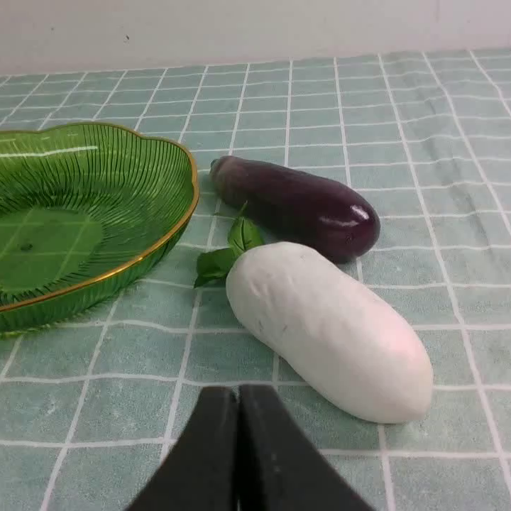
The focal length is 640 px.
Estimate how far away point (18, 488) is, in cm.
28.4
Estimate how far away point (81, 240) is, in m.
0.446
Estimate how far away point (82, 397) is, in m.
0.325
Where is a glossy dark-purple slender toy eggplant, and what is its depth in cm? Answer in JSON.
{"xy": [305, 206], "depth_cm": 38.8}
